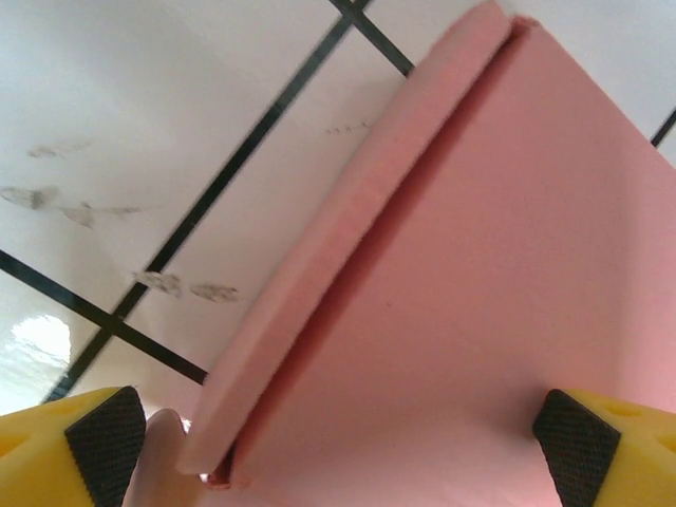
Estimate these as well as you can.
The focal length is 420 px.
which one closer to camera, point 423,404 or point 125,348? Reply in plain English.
Point 423,404 is closer.
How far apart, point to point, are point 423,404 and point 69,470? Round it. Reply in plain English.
Close to 6 cm.
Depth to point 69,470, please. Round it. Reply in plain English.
That's 7 cm.
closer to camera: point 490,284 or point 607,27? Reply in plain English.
Point 490,284 is closer to the camera.
